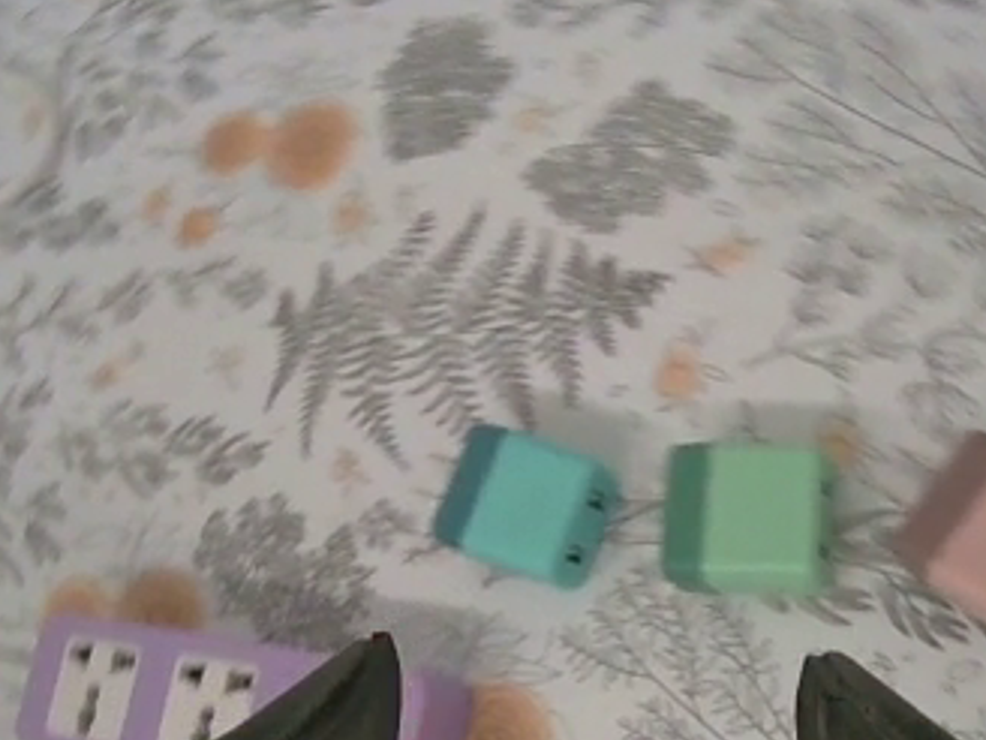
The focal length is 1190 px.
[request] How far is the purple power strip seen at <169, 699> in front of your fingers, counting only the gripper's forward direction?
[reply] Approx. 0.122 m.
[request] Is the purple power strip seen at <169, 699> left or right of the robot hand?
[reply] Left.
